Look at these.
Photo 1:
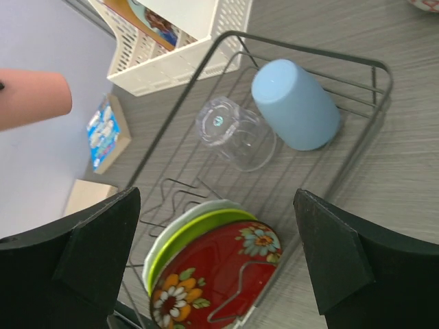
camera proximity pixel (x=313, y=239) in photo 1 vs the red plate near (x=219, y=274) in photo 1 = pixel (x=313, y=239) in photo 1
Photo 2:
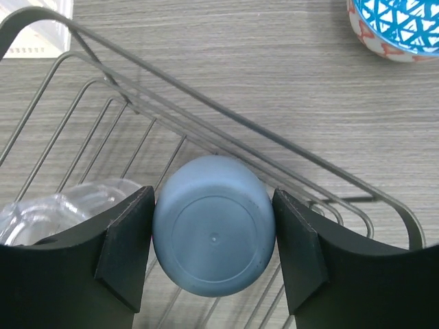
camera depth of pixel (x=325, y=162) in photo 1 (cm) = 34.6
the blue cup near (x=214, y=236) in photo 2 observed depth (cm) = 11.6
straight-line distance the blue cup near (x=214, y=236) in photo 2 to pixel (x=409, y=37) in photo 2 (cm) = 24.7
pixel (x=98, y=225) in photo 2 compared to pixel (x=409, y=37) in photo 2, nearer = pixel (x=98, y=225) in photo 2
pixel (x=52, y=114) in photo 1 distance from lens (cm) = 37.0
